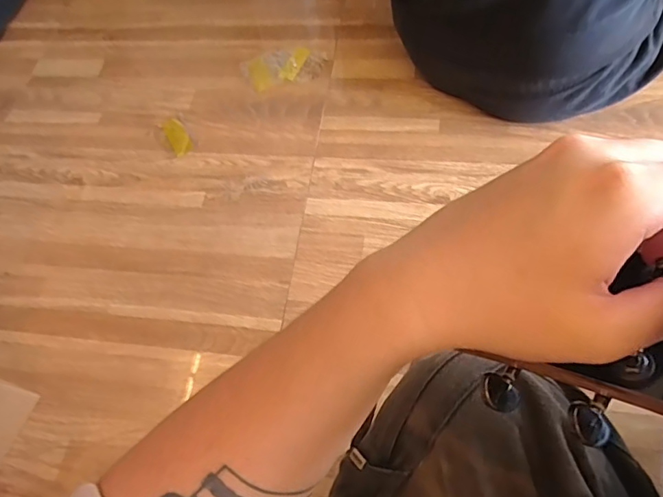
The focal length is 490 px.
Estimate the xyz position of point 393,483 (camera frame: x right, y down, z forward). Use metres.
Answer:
(0.044, 0.167, 0.348)

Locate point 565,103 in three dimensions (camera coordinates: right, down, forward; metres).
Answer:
(0.320, -0.199, 0.672)

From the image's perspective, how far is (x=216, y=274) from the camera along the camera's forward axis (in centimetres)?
69.9

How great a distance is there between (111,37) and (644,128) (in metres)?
0.949

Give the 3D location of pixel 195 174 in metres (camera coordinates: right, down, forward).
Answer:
(-0.217, -0.119, 0.781)

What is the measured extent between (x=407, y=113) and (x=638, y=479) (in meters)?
0.583

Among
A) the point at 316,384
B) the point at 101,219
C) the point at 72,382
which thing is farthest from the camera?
the point at 101,219

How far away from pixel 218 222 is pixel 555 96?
50.3cm

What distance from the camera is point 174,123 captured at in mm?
840

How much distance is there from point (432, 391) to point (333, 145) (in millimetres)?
501

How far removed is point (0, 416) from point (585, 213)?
0.675 metres

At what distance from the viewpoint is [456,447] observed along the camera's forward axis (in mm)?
339

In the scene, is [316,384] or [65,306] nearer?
[316,384]

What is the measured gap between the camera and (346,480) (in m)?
0.392

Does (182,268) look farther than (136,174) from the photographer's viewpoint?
No

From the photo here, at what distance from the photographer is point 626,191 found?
172mm

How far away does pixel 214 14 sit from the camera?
0.966 m

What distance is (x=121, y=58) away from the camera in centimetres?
93.6

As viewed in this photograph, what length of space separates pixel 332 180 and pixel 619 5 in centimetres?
41.6

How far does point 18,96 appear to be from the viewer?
90.3 cm

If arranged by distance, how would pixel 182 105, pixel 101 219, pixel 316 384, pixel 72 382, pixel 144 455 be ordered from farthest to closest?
pixel 182 105, pixel 101 219, pixel 72 382, pixel 144 455, pixel 316 384

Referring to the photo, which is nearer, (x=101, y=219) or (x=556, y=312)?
(x=556, y=312)

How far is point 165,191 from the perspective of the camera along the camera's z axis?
0.777 metres
